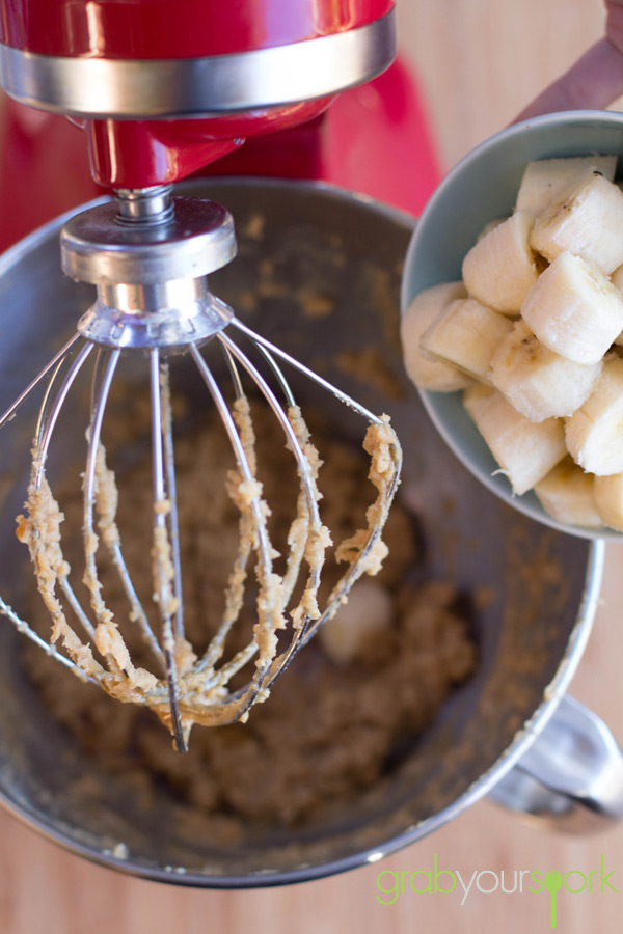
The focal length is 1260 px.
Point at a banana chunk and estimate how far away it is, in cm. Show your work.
Pixel: (515, 438)
Endpoints: (467, 389), (548, 472)
Apparent size = sqrt((548 - 467)^2 + (472 - 389)^2) = 116 px
Physical size ≈ 3.2 cm
Depth = focal length * physical size / apparent size = 1260 * 3.2 / 116 = 34.8 cm
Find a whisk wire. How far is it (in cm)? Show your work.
Pixel: (162, 553)
Endpoints: (153, 351), (178, 749)
Apparent size = sqrt((178 - 153)^2 + (749 - 351)^2) = 399 px
Physical size ≈ 9.7 cm
Depth = focal length * physical size / apparent size = 1260 * 9.7 / 399 = 30.6 cm
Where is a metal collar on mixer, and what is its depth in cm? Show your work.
Pixel: (150, 269)
Endpoints: (60, 242), (231, 310)
Apparent size = sqrt((231 - 60)^2 + (310 - 242)^2) = 184 px
Physical size ≈ 4.2 cm
Depth = focal length * physical size / apparent size = 1260 * 4.2 / 184 = 28.8 cm
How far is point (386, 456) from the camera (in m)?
0.33
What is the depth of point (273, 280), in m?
0.47
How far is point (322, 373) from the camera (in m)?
0.50
